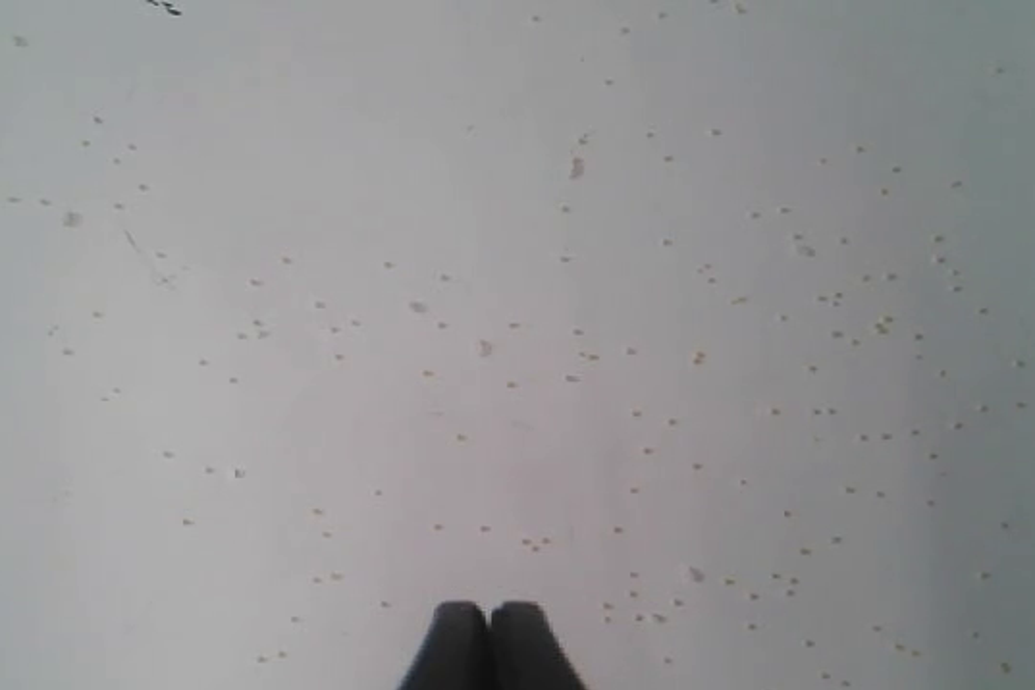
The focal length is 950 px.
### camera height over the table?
0.283 metres

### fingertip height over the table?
0.164 metres

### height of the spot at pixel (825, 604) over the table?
0.000 metres

